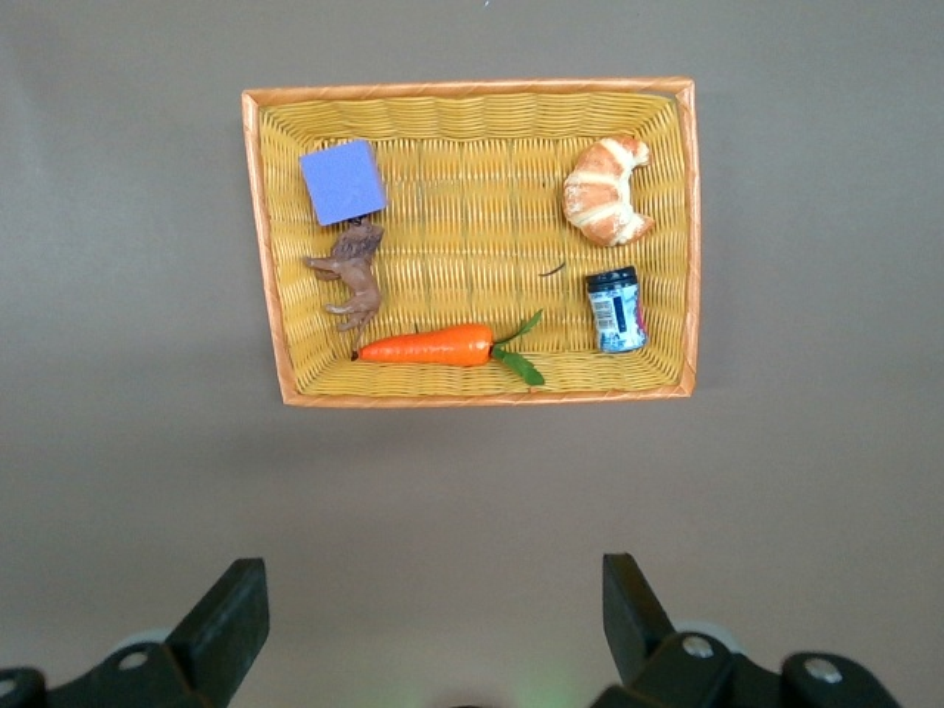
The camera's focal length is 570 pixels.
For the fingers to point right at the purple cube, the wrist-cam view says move up.
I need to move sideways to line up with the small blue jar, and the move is 5.7 inches to the right.
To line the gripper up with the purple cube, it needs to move 3.9 inches to the left.
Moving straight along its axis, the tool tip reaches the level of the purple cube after 13.7 inches.
